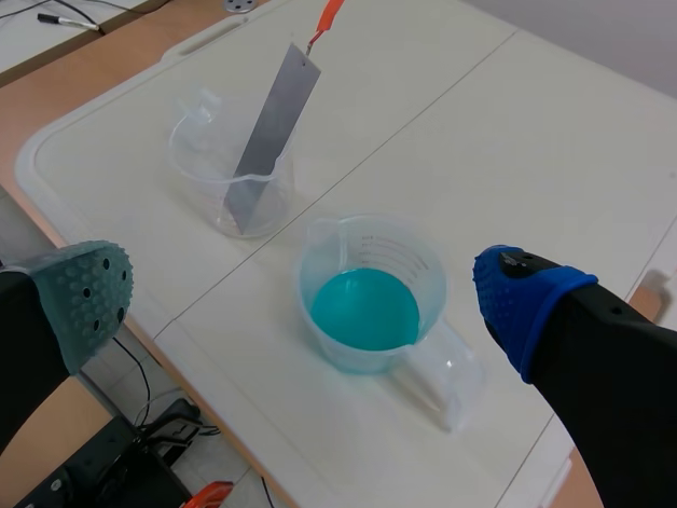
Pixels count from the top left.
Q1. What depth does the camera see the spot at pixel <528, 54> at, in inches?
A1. 19.5 inches

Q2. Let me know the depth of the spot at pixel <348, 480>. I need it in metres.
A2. 0.280 metres

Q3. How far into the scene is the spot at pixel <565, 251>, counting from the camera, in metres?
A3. 0.367 metres

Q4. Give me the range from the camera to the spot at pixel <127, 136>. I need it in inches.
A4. 16.9 inches

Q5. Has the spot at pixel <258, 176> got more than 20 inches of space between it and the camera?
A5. no

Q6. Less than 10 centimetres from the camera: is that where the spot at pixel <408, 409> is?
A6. no

